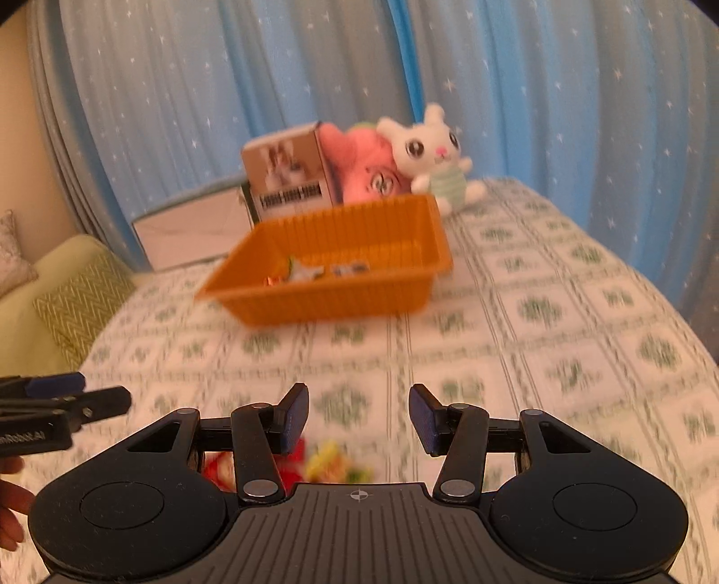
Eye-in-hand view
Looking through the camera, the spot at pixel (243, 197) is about 528 mm away.
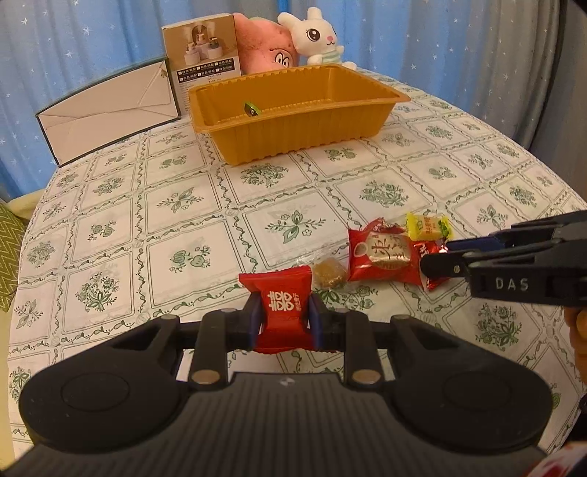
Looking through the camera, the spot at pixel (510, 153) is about 339 mm away.
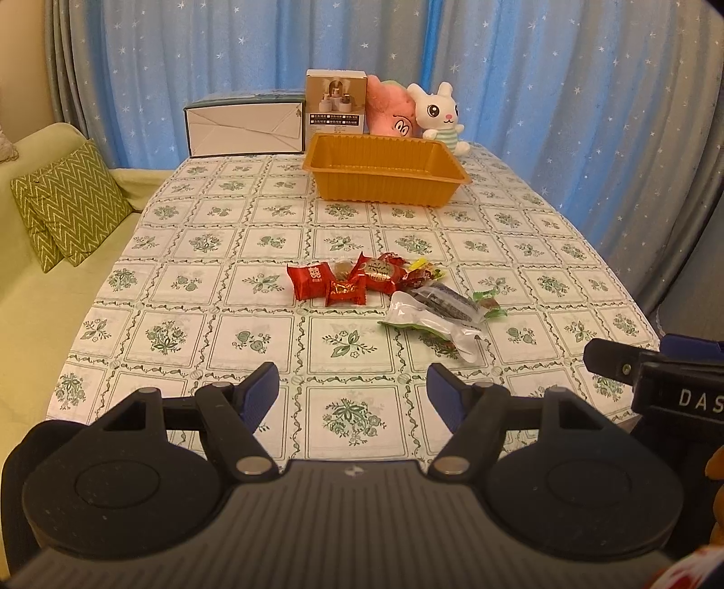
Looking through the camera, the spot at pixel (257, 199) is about 554 mm away.
